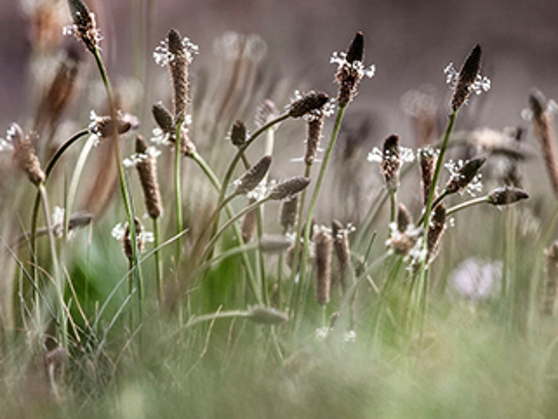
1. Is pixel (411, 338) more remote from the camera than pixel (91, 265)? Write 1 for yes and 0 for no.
0
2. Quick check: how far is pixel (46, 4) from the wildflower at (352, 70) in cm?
8.8
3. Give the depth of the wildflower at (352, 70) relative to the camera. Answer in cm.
32.2
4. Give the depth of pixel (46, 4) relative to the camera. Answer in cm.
35.7
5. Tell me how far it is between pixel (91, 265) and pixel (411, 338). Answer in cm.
10.9
